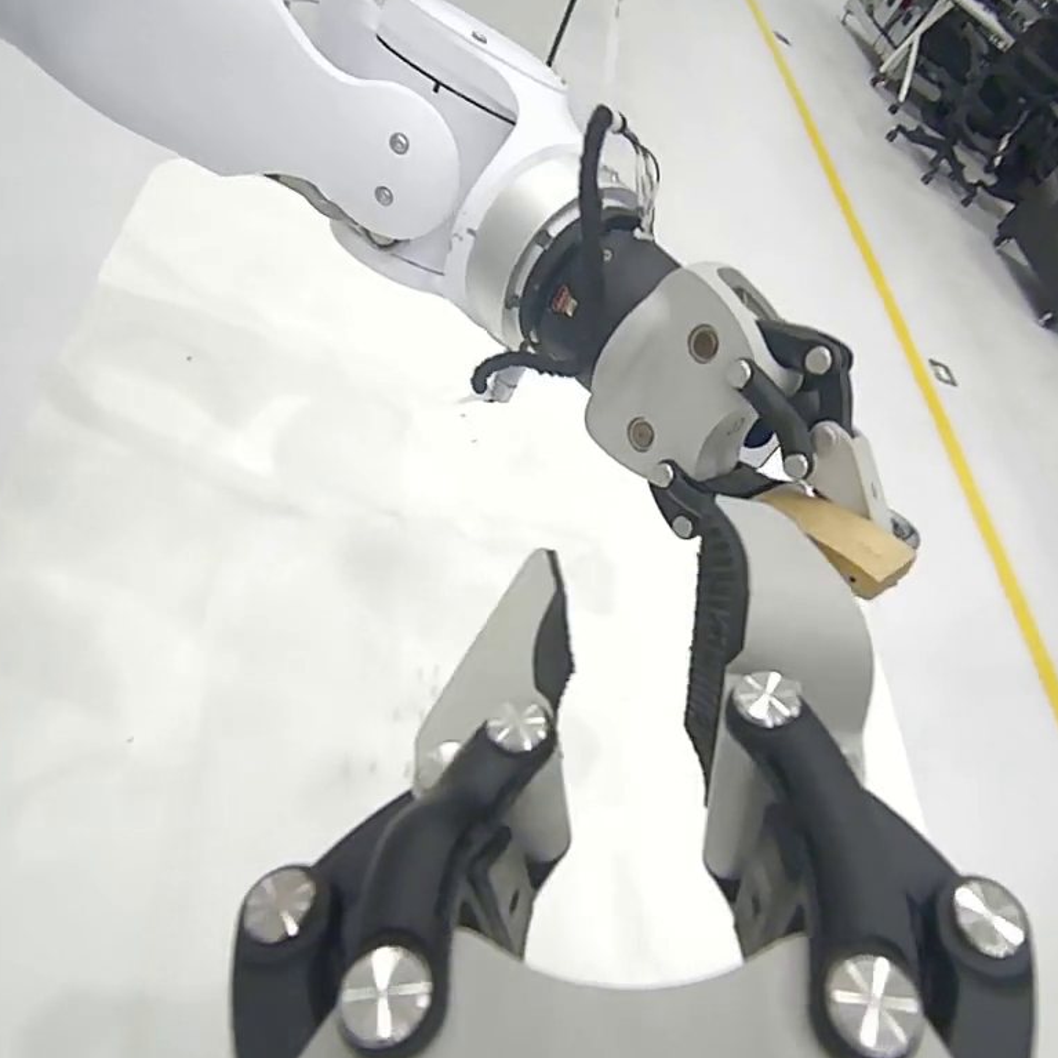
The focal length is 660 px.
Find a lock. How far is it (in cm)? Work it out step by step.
Position in the image: (860, 541)
Edges: (804, 493), (895, 583)
Size in pixels = sqrt((895 - 804)^2 + (583 - 493)^2) = 128 px
Physical size: about 4.0 cm
Distance = focal length * physical size / size in pixels = 660 * 4.0 / 128 = 20.6 cm
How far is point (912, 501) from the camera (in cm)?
191.7
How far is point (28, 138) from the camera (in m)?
1.249
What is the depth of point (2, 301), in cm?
106.9
